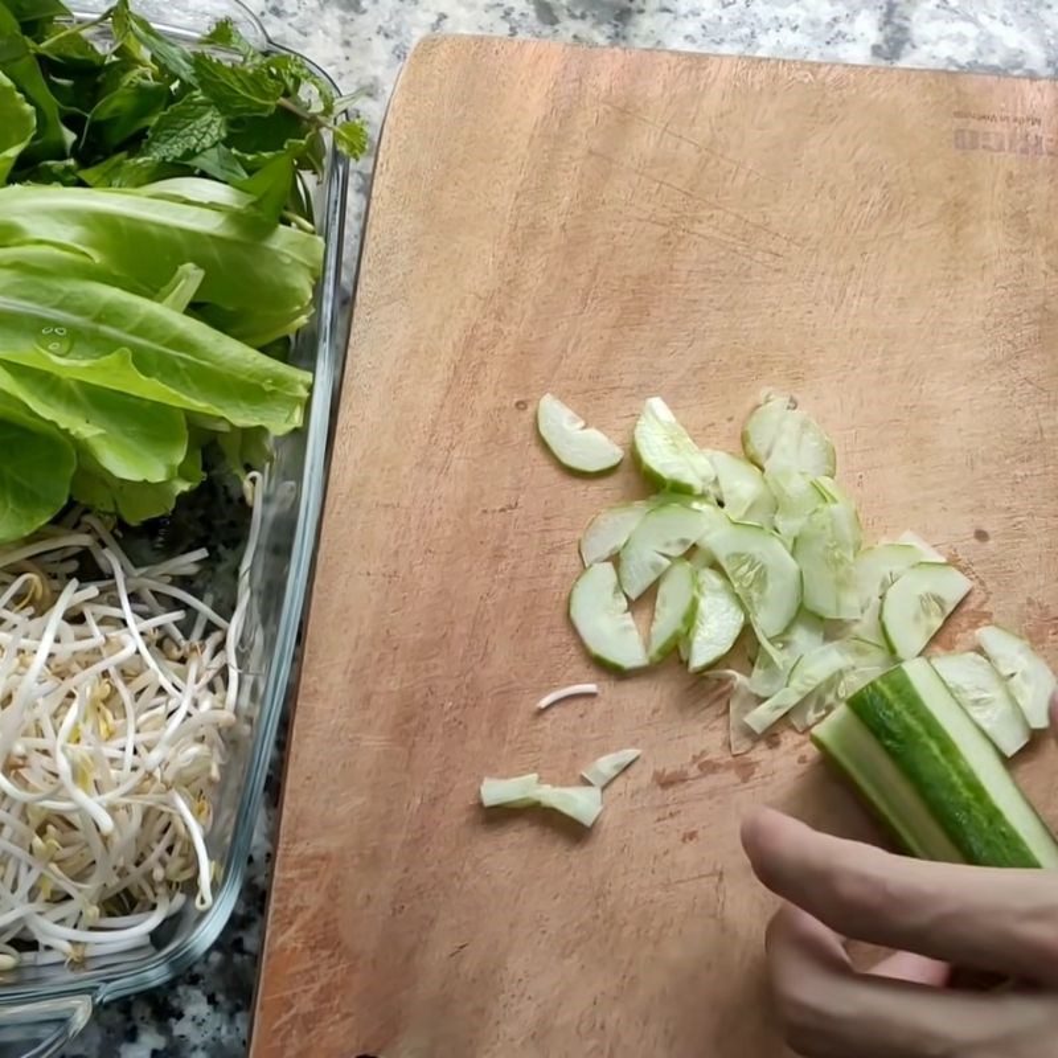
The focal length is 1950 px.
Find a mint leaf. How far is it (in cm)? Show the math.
Pixel: (238, 87)
Edges: (195, 70), (278, 101)
Size in the image = √((278 - 195)² + (101 - 70)²) = 89 px
Actual size ≈ 2.6 cm
Distance = focal length × actual size / size in the image = 1950 × 2.6 / 89 = 57.0 cm
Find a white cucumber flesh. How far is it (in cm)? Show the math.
Pixel: (829, 561)
Edges: (828, 500), (831, 618)
Size in the image = √((831 - 828)² + (618 - 500)²) = 118 px
Actual size ≈ 3.6 cm
Distance = focal length × actual size / size in the image = 1950 × 3.6 / 118 = 59.5 cm
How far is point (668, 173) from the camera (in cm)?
64.4
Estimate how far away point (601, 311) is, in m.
0.627
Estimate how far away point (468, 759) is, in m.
0.581
